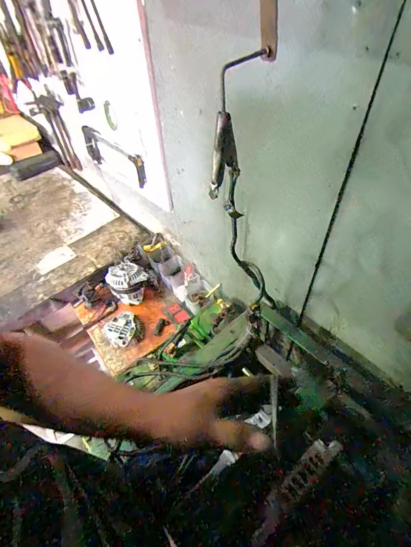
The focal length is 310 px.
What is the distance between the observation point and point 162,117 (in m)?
0.908

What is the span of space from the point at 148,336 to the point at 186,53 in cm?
93.3

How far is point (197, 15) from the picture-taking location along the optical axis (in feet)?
2.256

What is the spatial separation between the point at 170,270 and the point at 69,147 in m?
0.743

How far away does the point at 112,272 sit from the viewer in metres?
1.242

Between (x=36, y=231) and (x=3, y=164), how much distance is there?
0.700 m

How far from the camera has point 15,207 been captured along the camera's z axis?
1.598m

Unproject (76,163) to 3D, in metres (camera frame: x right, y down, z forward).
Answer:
(-0.608, -0.517, 1.450)

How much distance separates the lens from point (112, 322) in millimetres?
1157

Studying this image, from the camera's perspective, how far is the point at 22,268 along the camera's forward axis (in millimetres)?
1311

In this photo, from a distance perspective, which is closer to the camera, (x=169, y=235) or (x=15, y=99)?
(x=169, y=235)

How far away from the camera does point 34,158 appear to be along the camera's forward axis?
1779 millimetres

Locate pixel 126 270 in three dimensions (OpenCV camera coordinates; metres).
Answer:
(-0.320, -0.010, 1.246)

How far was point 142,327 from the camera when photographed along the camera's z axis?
1225 millimetres

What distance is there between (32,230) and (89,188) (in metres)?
0.402

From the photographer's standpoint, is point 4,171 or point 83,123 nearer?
point 83,123

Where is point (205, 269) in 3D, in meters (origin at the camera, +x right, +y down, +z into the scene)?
(-0.001, -0.015, 1.255)

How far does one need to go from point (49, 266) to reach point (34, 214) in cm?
37.8

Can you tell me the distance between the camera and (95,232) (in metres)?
1.485

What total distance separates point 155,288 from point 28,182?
3.489 ft

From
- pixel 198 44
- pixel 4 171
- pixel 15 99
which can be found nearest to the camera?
pixel 198 44

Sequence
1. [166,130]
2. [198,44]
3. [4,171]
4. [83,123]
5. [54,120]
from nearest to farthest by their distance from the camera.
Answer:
[198,44]
[166,130]
[83,123]
[54,120]
[4,171]

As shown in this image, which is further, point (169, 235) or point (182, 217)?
point (169, 235)
